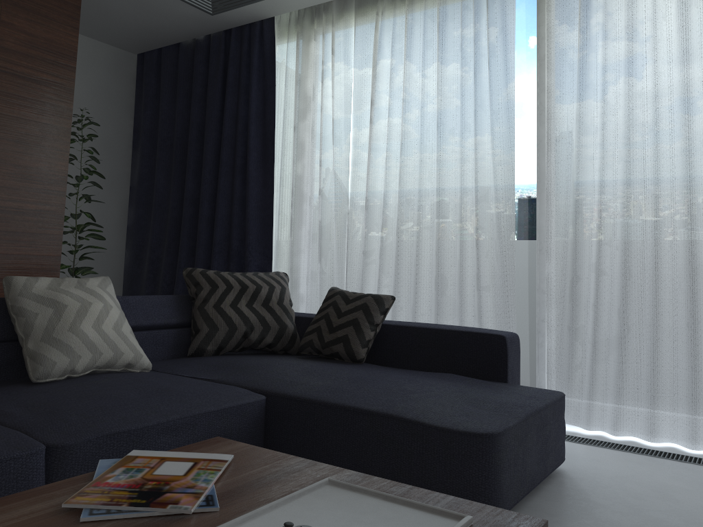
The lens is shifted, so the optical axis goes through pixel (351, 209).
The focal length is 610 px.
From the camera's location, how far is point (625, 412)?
2.87m

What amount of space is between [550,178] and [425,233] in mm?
817

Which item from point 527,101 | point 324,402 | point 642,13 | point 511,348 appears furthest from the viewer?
point 527,101

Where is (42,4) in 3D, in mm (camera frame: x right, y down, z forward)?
(-1776, -1180, 3490)

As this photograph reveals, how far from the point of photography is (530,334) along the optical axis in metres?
3.32

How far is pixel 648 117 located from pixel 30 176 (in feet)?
10.8

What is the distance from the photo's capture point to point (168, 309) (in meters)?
3.01

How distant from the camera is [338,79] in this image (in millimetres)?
4108

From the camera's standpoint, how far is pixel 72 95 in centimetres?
362

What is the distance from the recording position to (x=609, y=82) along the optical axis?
307 cm

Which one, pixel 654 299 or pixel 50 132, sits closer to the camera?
pixel 654 299

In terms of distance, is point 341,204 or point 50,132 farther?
point 341,204

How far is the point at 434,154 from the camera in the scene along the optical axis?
369 cm

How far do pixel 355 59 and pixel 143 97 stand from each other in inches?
81.1

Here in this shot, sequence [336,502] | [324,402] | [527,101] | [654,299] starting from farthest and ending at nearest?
[527,101] → [654,299] → [324,402] → [336,502]

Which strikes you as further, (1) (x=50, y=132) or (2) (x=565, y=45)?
(1) (x=50, y=132)

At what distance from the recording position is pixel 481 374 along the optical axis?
2.67 metres

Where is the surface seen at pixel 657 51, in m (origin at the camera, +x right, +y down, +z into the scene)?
(1.49, -0.77, 2.95)

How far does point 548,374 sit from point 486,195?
101 centimetres

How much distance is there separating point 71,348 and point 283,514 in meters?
1.53

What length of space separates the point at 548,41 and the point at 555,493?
2249 mm

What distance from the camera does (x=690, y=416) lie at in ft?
8.87

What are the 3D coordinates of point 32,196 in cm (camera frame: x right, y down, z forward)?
(-179, -7, 341)
